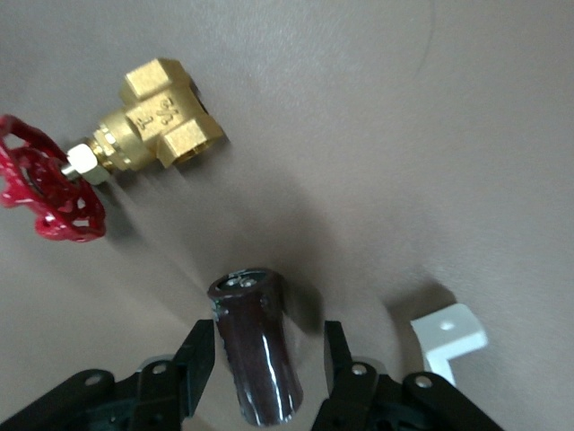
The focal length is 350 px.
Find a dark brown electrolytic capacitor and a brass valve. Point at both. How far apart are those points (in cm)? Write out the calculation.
Dark brown electrolytic capacitor: pixel (246, 296), depth ≈ 13.5 cm
Brass valve: pixel (164, 125), depth ≈ 12.5 cm
Difference in the image plane ≈ 7.0 cm
Depth difference = 13.5 - 12.5 = 1.0 cm
Total distance = √(difference in the image plane² + depth difference²) = √(7.0² + 1.0²) = 7.1 cm
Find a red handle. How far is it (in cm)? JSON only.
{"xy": [68, 208], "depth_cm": 12.6}
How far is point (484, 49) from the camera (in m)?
0.138
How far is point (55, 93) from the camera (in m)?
0.147
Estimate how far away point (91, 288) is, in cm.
16.6
